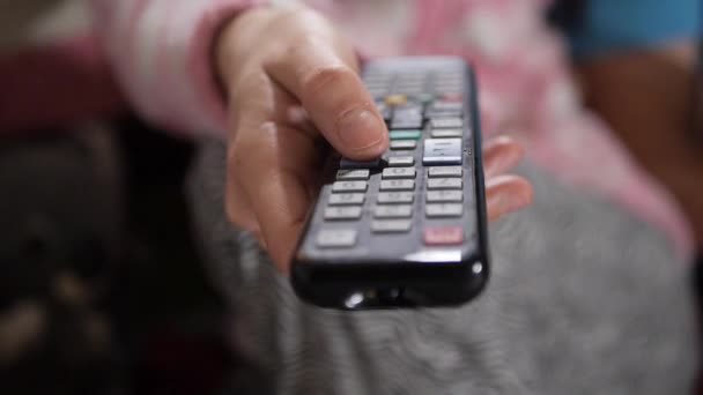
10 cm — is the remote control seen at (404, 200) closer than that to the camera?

No

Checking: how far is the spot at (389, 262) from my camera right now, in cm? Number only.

30

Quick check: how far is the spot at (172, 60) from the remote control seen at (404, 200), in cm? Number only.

14

